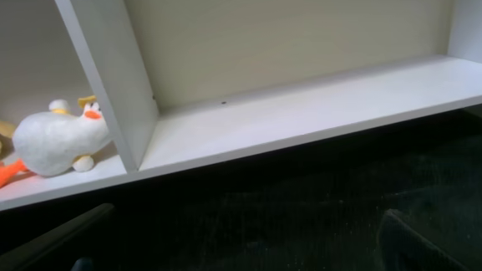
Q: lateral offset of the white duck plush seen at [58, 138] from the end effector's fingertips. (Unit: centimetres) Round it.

22 cm to the left

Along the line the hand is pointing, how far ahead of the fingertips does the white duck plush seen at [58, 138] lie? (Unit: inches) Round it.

approx. 7 in

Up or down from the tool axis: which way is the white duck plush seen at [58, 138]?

down

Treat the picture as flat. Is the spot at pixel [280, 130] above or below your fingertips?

above

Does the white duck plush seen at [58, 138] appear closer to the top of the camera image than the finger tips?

yes

